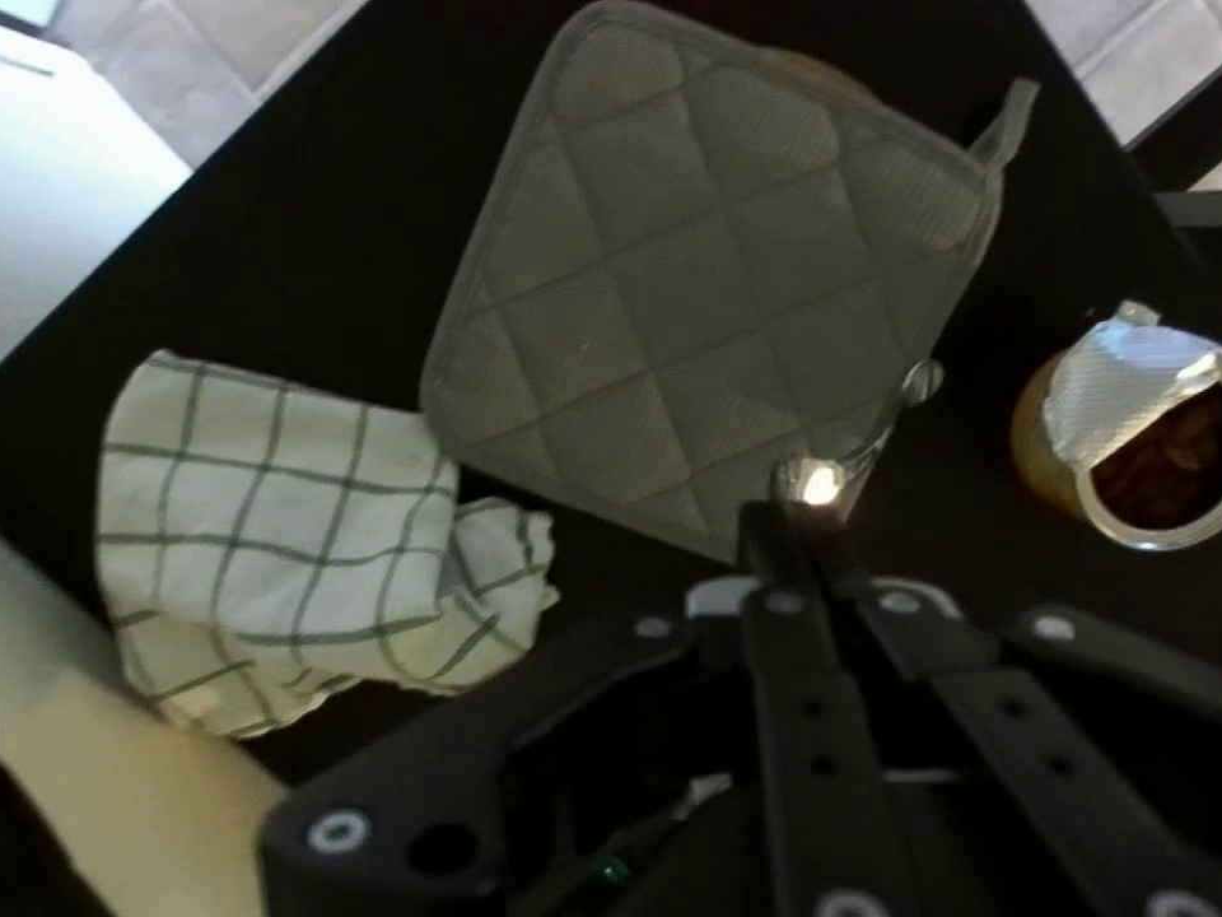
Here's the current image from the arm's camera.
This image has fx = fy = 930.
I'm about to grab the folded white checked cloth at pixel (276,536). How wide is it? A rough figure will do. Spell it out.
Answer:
eight inches
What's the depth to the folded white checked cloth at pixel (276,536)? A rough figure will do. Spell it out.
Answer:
fifteen inches
